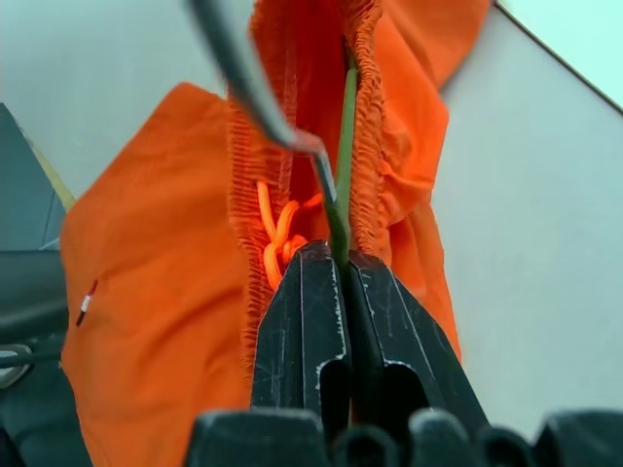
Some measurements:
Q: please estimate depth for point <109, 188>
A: 25.5 centimeters
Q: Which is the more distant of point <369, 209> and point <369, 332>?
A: Point <369, 209>
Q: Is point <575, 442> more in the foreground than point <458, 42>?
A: Yes
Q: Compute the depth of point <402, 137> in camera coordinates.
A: 14.5 centimeters
